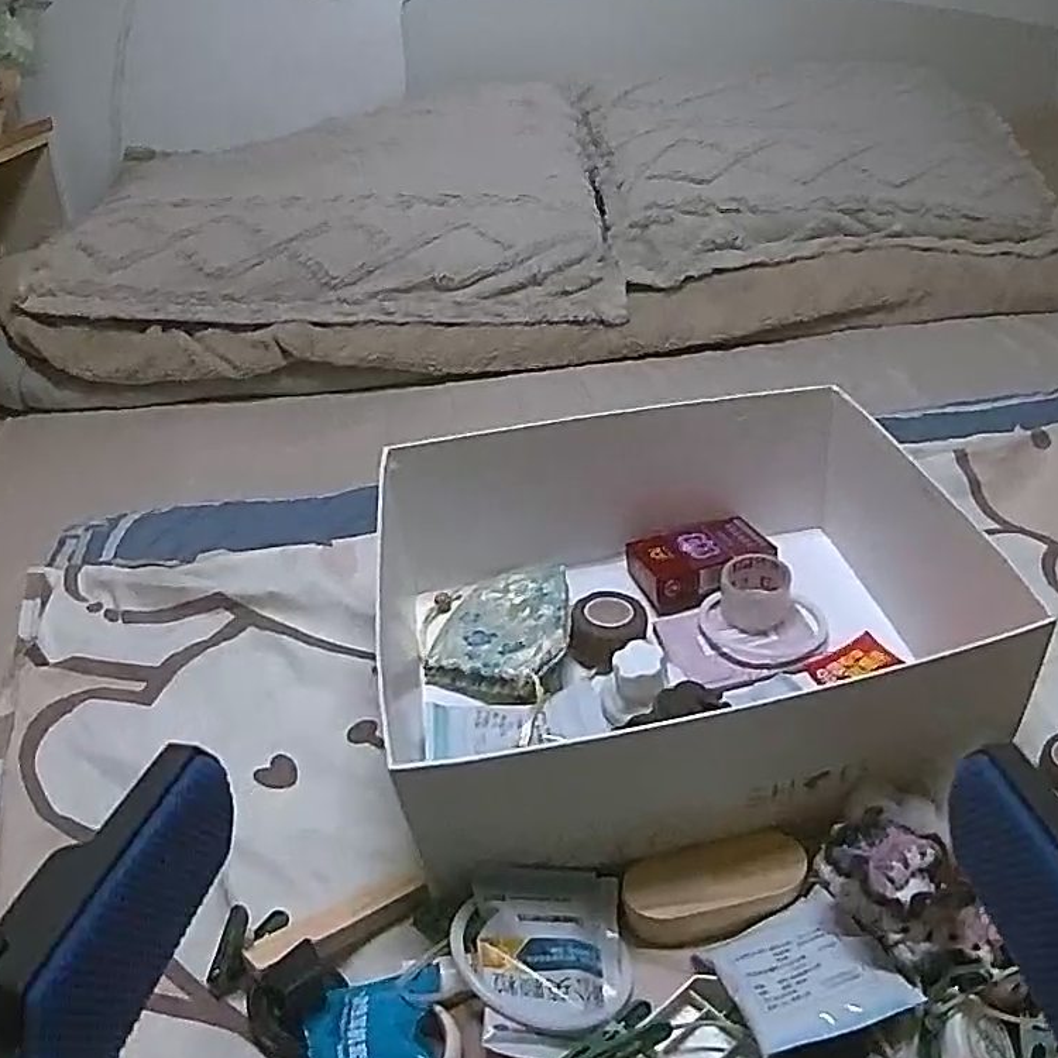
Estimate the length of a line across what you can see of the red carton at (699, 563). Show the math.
Physical span: about 9.7 cm
Edges: (634, 581), (773, 544)
Span in pixels = sqrt((773 - 634)^2 + (581 - 544)^2) = 144 px
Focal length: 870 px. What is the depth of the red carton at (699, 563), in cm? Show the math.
Distance from the camera = focal length * physical span / span in pixels = 870 * 9.7 / 144 = 58.6 cm
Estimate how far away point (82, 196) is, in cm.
112.3
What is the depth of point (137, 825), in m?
0.086
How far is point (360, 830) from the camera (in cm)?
42.5
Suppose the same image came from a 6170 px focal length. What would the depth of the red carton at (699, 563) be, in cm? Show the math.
Distance from the camera = focal length * physical span / span in pixels = 6170 * 9.7 / 144 = 415.6 cm
